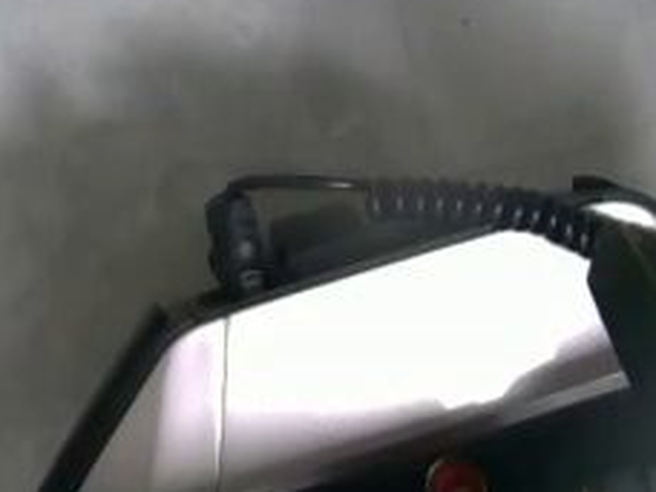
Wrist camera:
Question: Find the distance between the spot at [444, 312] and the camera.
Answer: Somewhere near 45.1cm.

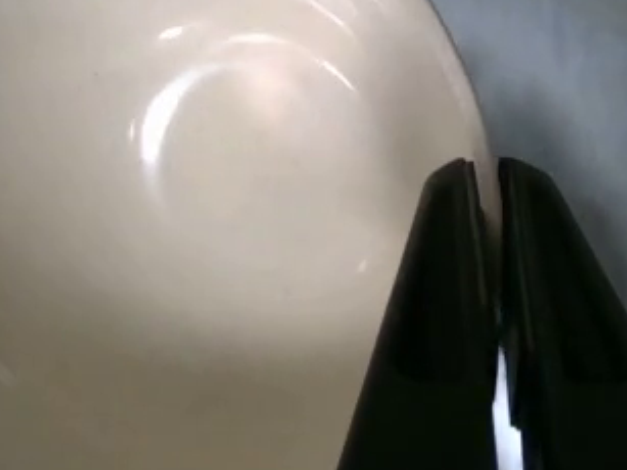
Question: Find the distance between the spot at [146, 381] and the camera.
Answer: Somewhere near 18.5cm.

